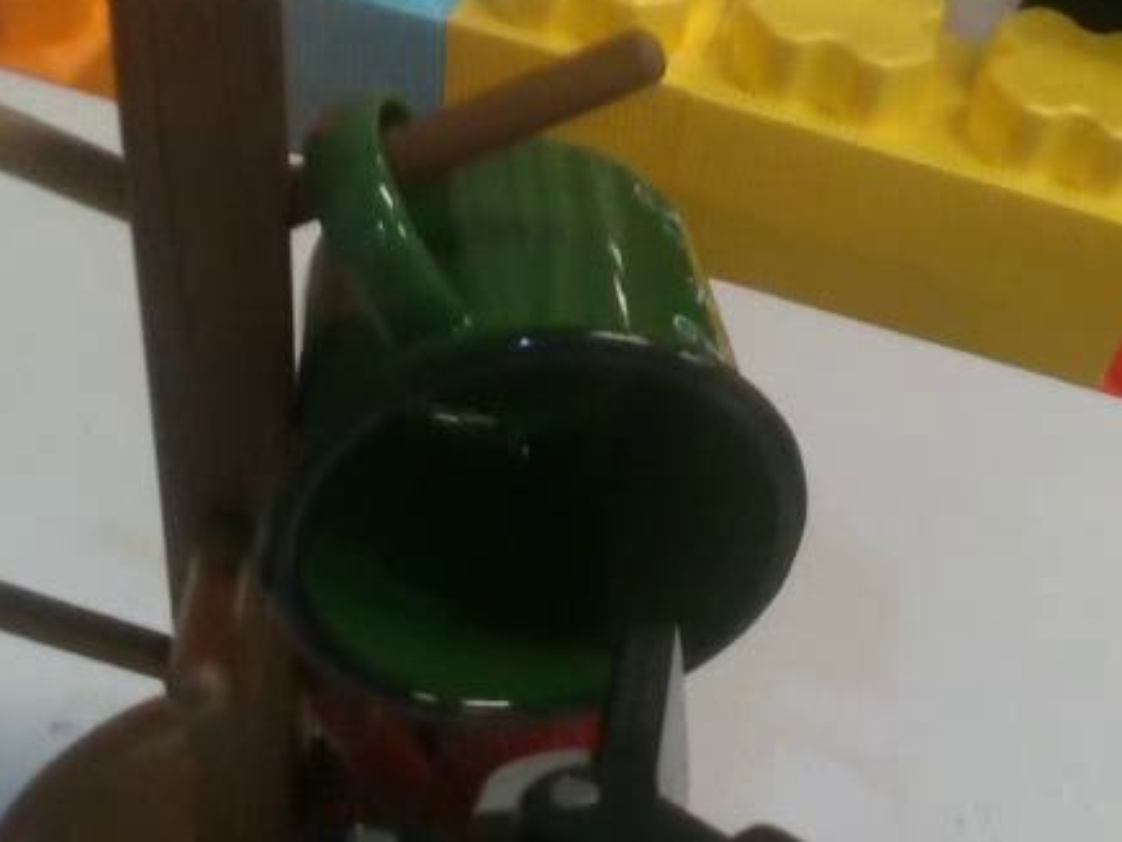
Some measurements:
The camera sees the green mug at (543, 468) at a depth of 0.33 m.
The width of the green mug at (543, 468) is 0.08 m.
